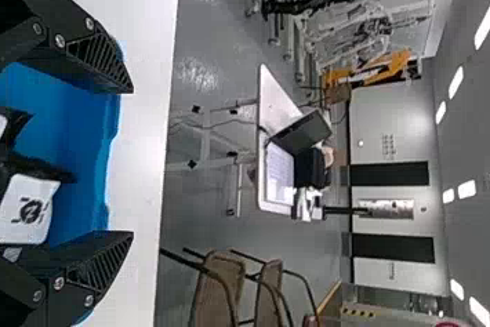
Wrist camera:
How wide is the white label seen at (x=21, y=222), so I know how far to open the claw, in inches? 2.1in
